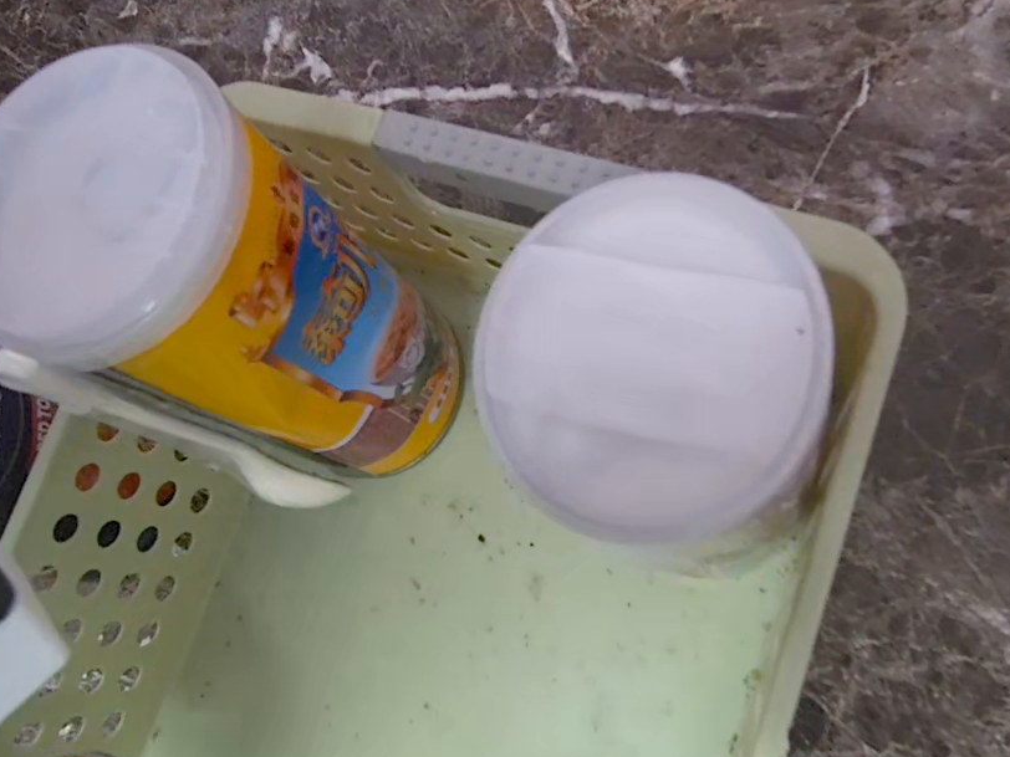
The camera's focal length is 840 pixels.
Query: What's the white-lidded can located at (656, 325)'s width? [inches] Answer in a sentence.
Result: The real width of the white-lidded can located at (656, 325) is roughly 2.6 in.
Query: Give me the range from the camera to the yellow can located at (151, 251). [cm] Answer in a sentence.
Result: The camera sees the yellow can located at (151, 251) at a depth of 16.5 cm.
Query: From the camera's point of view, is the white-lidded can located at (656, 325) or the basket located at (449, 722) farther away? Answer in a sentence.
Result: Depth comparison of the basket located at (449, 722) and the white-lidded can located at (656, 325): the farther is the basket.
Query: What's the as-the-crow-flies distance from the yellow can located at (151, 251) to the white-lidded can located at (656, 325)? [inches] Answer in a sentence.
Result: The yellow can located at (151, 251) and the white-lidded can located at (656, 325) sit about 3.9 in from each other.
